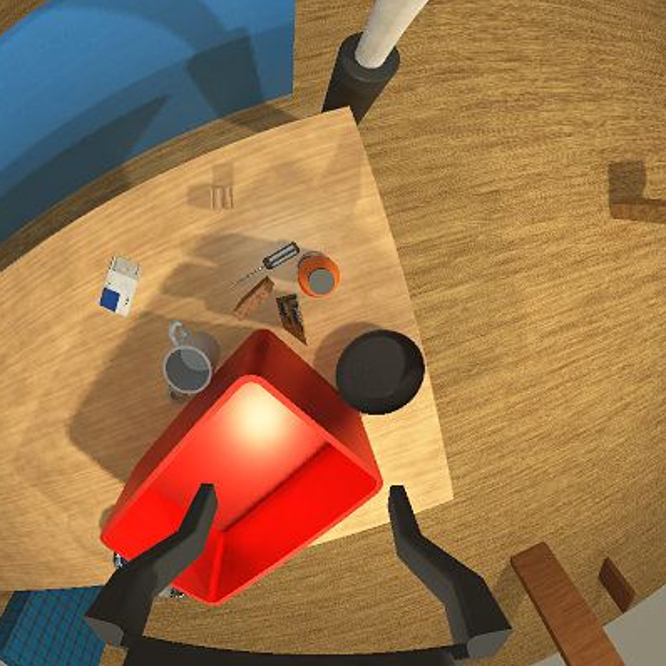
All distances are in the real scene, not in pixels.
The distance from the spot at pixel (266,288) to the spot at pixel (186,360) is 20 centimeters.
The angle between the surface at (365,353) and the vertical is 89 deg.
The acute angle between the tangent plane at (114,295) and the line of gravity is 90 deg.
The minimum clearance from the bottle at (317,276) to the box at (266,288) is 4 centimeters.
